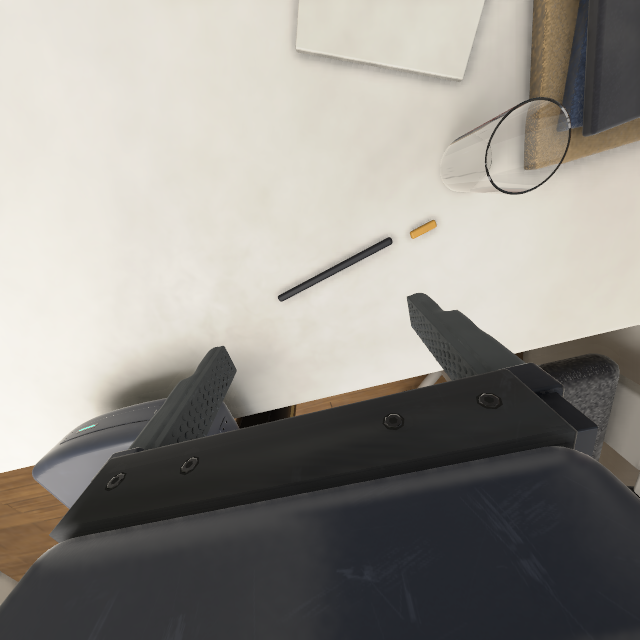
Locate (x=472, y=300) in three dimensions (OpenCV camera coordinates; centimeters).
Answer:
(23.0, -2.9, 39.1)

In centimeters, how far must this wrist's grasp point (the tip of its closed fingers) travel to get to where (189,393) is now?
7.3

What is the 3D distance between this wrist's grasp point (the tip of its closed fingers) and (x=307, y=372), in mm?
300

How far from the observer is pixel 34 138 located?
0.989 ft

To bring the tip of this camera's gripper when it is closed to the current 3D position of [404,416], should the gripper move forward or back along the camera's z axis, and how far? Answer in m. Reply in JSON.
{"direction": "back", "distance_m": 0.098}

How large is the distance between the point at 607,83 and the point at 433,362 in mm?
360

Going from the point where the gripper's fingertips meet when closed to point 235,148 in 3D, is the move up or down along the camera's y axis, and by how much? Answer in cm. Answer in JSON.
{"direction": "up", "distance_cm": 21.3}

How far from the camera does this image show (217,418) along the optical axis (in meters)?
0.372

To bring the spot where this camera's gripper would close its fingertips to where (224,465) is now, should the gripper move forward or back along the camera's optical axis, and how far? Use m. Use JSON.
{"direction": "back", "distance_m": 0.095}

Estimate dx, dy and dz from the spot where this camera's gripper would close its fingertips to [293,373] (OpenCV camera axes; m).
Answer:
(-0.043, 0.083, 0.289)

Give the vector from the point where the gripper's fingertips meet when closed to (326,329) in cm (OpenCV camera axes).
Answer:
(1.3, 0.6, 25.4)

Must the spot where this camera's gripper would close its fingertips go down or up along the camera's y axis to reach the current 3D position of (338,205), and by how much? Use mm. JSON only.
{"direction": "up", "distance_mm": 157}

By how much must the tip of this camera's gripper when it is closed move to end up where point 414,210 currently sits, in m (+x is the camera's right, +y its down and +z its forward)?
(0.125, -0.152, 0.181)

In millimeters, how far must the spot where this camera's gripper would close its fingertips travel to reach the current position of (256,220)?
246

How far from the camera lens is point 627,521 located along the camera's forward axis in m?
0.033

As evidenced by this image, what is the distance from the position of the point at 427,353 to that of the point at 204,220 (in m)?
0.390

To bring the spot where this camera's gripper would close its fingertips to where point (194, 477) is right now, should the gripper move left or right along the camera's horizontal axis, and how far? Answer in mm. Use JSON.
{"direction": "left", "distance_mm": 27}

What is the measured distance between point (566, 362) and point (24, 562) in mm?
3907

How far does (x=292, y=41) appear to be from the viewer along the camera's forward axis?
268 millimetres

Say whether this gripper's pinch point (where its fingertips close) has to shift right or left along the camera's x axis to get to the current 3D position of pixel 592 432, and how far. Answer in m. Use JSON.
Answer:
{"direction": "right", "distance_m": 0.063}
